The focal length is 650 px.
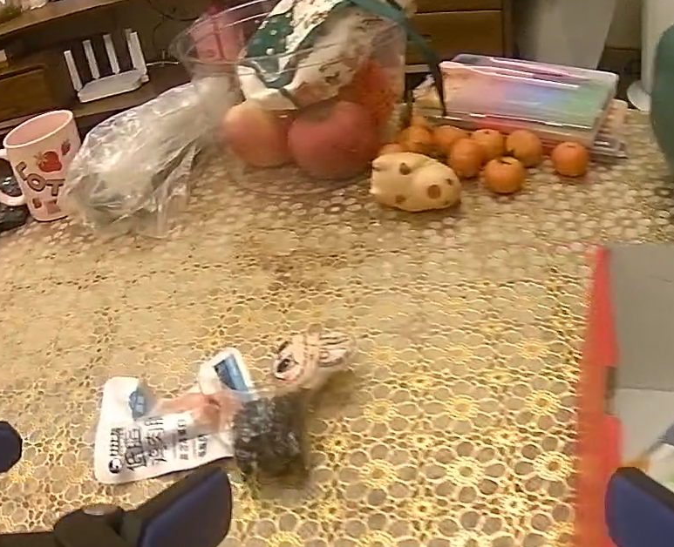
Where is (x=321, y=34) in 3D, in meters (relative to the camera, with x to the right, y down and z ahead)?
(-0.019, -0.218, 0.566)

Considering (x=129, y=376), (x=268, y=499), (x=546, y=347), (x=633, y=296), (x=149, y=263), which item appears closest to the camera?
(x=633, y=296)

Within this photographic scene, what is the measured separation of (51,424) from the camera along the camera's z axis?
17.01 inches

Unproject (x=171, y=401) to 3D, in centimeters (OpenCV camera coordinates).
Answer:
(-11.3, 8.4, 42.2)

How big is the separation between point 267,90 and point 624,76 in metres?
1.60

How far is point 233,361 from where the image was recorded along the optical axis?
1.350 feet

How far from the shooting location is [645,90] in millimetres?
1662

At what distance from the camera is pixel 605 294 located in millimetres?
286

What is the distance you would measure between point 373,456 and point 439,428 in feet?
0.14

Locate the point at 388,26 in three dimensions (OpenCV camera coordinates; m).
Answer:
(0.043, -0.232, 0.577)

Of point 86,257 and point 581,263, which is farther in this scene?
point 86,257

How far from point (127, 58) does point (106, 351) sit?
1.76 metres

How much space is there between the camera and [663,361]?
34.9 cm

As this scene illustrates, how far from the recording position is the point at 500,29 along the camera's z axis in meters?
1.60

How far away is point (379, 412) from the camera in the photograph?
395mm

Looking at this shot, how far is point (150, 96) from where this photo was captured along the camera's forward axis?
1910mm

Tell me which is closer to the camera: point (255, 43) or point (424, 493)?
point (424, 493)

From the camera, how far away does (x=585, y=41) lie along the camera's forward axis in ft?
5.35

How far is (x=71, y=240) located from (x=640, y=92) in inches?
63.75

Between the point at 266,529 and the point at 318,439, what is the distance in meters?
0.07

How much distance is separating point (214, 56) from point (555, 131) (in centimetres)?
34.2

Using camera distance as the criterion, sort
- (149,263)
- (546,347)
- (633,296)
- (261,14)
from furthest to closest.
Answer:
(261,14)
(149,263)
(546,347)
(633,296)

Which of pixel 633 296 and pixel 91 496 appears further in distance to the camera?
pixel 91 496
